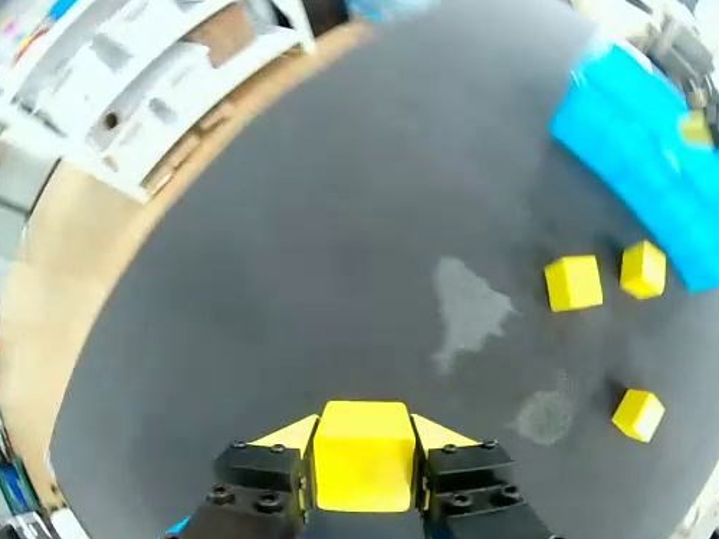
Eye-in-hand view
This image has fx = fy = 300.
Can you tell me which is farther away, the cube seen at (364, 453) or the surface at (551, 326)? Reply in plain English.
The surface at (551, 326), it's more distant.
Depth-wise, which is further back, the surface at (285, 51) or the surface at (189, 328)? Reply in plain English.
I'd go with the surface at (285, 51).
Estimate the distance from the camera to the surface at (371, 45). Reply in plain English.
Close to 10.4 in.
When you look at this photo, can you tell me which of the two, the surface at (538, 229) or the surface at (319, 97), is positioned farther away from the camera that took it? Reply in plain English.
The surface at (319, 97) is further away.
So how far is the cube seen at (364, 453) from the surface at (538, 229)? Reply in plain English.
I get 7.8 in.
Using depth, how far is the surface at (551, 326) from the surface at (189, 328)? Reply in plain English.
Somewhere around 10.9 in.
What is the true 3D distance from the surface at (319, 97) to the surface at (285, 51)? Reply in plain English.
roughly 60.1 in
